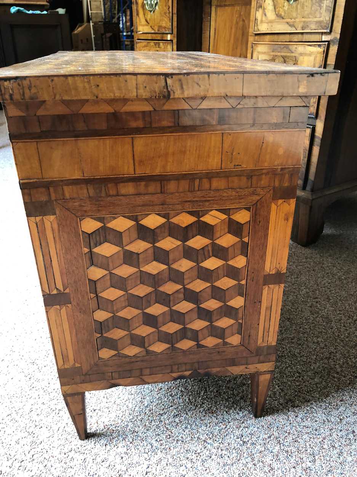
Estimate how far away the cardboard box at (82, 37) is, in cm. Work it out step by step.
Edges: (85, 23), (85, 51)
Physical span ≈ 29.6 cm
Apparent span = 51 - 23 = 28 px
Focal length ≈ 410 px
Distance from the camera = focal length · physical span / apparent span = 410 · 29.6 / 28 = 433.4 cm
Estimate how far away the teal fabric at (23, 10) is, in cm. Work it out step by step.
Edges: (9, 10), (47, 11)
Physical span ≈ 36.0 cm
Apparent span = √((47 - 9)² + (11 - 10)²) = 38 px
Distance from the camera = focal length · physical span / apparent span = 410 · 36.0 / 38 = 388.4 cm
